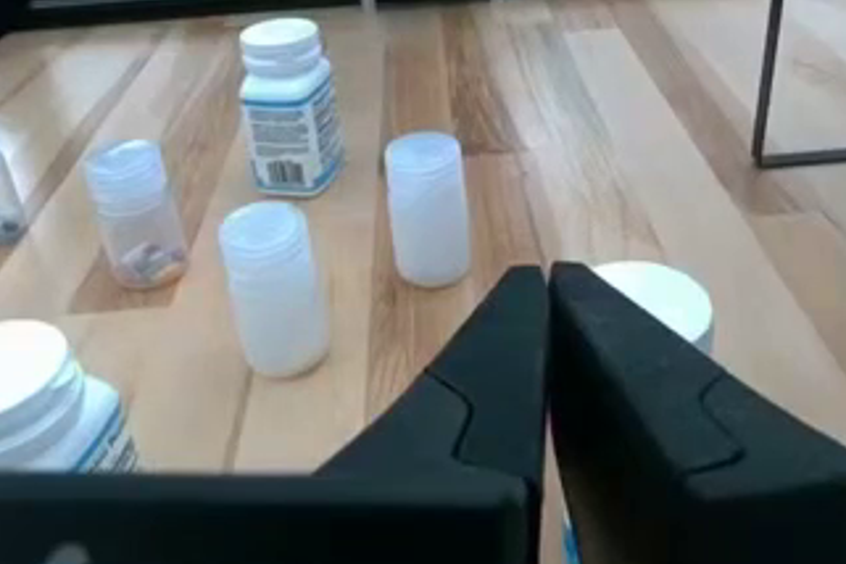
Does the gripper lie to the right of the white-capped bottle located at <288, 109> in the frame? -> Yes.
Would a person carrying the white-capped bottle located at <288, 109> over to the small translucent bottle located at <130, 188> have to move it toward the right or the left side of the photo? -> Left.
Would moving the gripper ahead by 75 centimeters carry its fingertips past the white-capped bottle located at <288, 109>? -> Yes.
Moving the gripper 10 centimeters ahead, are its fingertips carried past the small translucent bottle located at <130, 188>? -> No.
